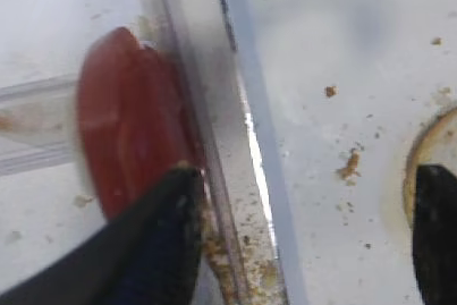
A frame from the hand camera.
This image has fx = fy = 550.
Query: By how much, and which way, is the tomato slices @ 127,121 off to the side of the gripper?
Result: left by 5.5 cm
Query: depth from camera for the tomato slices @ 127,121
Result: 17.3 cm
